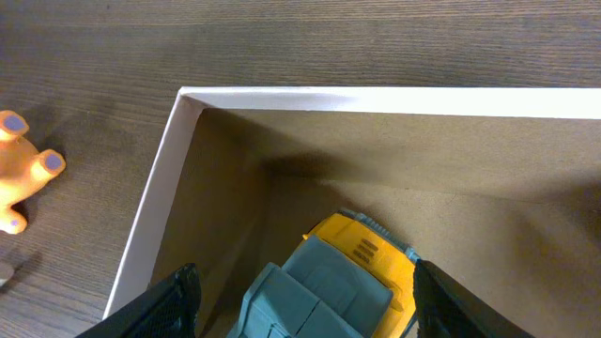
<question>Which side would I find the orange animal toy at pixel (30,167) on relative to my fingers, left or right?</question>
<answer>Left!</answer>
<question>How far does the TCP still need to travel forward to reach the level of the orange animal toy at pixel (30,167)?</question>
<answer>Around 15.3 cm to go.</answer>
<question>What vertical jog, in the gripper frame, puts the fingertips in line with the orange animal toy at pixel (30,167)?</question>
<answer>Shift 3.2 cm down.</answer>
